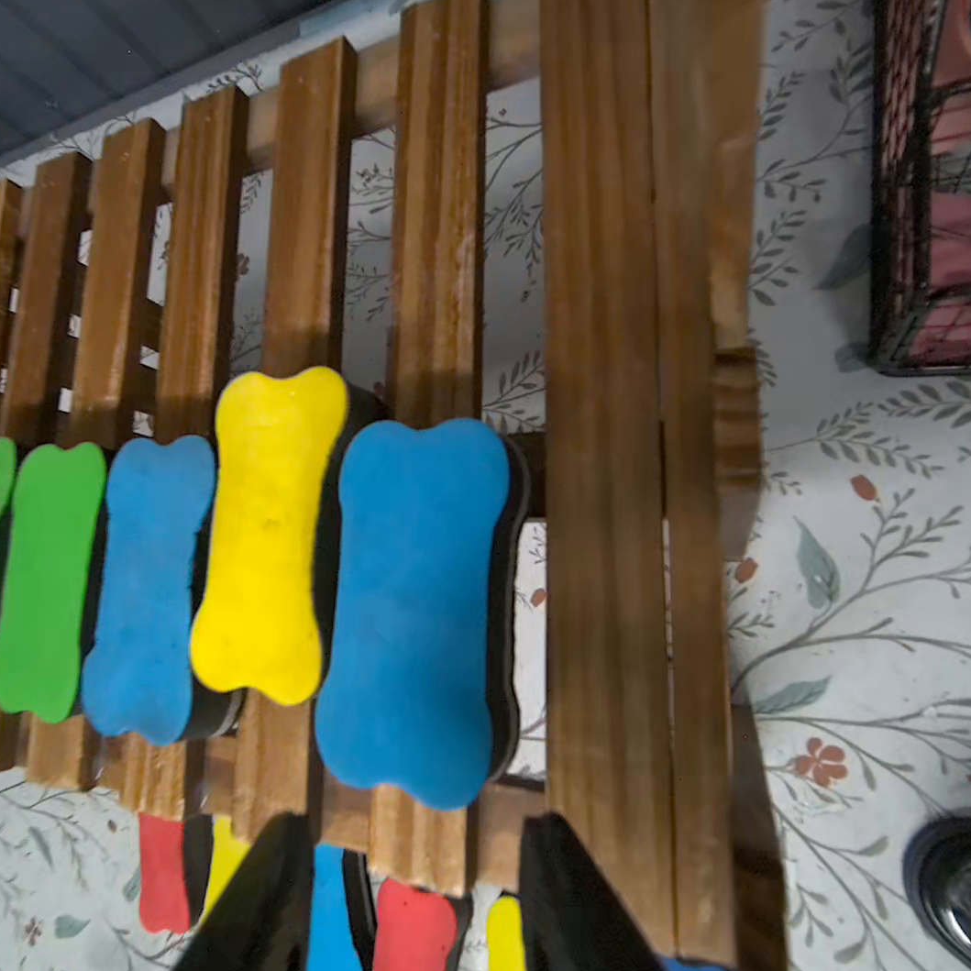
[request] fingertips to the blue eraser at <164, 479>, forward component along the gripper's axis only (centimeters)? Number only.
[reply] 8.2
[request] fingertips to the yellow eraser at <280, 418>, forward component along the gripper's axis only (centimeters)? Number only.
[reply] 7.5
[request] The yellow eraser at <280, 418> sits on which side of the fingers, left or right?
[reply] left
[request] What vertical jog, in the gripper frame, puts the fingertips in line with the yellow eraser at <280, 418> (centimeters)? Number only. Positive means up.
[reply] 3.7
